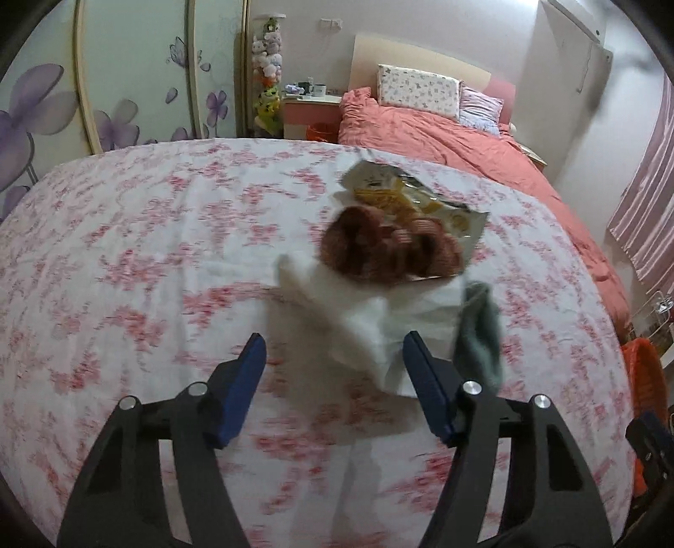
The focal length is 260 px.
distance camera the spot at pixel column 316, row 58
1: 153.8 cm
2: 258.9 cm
1
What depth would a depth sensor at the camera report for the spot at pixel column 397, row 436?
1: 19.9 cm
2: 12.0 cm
2
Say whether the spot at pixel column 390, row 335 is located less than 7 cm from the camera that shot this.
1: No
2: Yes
1
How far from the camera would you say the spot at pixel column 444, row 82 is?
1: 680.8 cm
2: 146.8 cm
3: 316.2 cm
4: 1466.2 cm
2
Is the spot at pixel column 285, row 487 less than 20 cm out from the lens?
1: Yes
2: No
1
